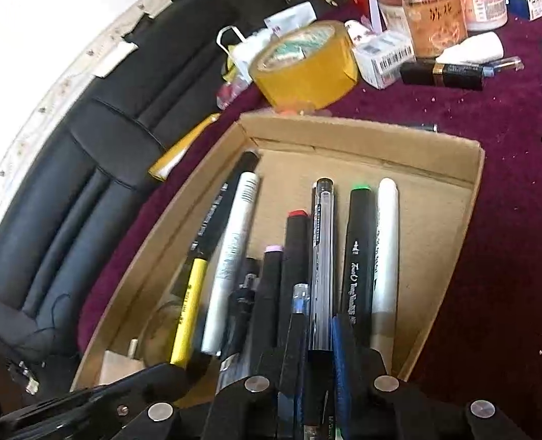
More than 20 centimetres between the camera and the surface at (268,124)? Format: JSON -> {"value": true}
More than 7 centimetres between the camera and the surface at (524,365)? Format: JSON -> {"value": true}
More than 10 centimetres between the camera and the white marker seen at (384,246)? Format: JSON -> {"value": true}
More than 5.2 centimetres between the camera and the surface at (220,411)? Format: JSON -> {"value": true}
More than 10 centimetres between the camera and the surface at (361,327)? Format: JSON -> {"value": true}
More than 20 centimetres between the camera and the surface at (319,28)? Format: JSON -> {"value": true}
